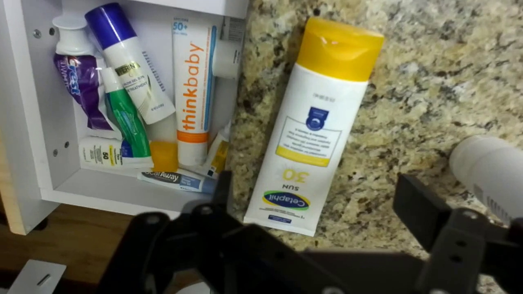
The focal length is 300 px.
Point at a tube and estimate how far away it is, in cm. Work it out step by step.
Pixel: (308, 139)
Edges: (277, 116), (347, 139)
Span in the image = √((347 - 277)² + (139 - 116)²) = 74 px
Real span ≈ 4.7 cm
Depth = focal length × real span / span in the image = 300 × 4.7 / 74 = 19.1 cm
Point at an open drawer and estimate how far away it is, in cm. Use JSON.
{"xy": [114, 190], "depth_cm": 36.7}
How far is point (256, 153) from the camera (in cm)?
22.5
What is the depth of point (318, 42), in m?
0.16
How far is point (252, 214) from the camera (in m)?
0.23
